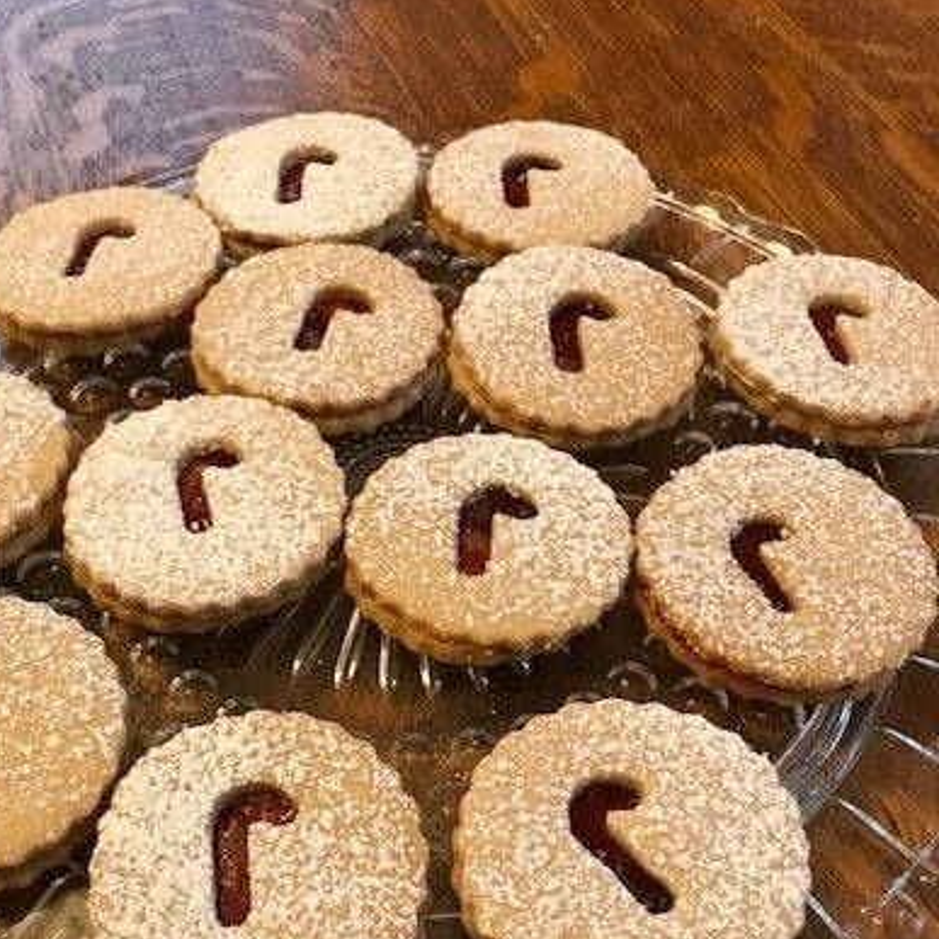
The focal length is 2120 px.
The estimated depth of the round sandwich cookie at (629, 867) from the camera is 14.4 inches.
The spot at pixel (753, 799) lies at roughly 14.5 inches from the camera.
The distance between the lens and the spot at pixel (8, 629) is 15.5 inches.
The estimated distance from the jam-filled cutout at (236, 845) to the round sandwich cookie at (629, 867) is 2.7 inches.
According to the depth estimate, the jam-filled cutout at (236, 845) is 14.4 inches from the camera.
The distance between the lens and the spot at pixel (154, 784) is 14.6 inches.
